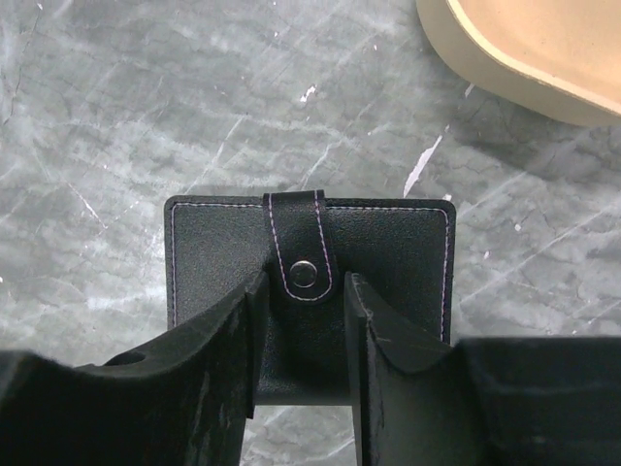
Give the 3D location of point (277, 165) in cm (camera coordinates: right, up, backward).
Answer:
(-1.2, 2.5, -15.7)

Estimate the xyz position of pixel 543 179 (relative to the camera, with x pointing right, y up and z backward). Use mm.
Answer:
(85, 20, -151)

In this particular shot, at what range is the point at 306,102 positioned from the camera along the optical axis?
0.499ft

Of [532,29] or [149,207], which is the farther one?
[149,207]

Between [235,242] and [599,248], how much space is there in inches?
5.37

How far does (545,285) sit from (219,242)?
12.5 cm

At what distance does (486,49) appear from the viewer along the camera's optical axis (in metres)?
0.104

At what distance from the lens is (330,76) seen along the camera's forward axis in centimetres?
15.0

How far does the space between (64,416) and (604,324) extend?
182mm

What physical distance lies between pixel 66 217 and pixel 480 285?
0.165m

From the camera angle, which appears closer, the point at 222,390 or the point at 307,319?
the point at 222,390

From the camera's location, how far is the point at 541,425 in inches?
1.17

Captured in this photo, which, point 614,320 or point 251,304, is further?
point 614,320

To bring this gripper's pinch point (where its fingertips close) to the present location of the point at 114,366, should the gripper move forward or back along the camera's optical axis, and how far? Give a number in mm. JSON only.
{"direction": "back", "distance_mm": 78}

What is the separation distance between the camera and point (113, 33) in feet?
0.501

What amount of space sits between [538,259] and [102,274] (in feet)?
0.562

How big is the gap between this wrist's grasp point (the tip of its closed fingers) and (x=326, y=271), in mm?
10

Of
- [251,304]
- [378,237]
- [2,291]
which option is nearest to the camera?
[251,304]

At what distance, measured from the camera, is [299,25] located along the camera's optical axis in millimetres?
147

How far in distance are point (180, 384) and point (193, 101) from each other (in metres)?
0.116

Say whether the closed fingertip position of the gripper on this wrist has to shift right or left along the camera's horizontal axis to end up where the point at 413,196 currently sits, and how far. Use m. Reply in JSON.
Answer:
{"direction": "right", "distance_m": 0.040}

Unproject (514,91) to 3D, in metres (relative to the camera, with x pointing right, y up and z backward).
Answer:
(0.061, 0.042, -0.124)

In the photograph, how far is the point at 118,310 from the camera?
6.86 inches

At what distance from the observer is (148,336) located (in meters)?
0.176

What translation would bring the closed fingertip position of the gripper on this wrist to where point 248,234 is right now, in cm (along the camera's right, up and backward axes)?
(-2.1, 1.7, -0.7)

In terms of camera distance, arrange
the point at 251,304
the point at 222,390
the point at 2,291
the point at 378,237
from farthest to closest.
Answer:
the point at 2,291 → the point at 378,237 → the point at 251,304 → the point at 222,390

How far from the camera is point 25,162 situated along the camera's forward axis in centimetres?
16.5
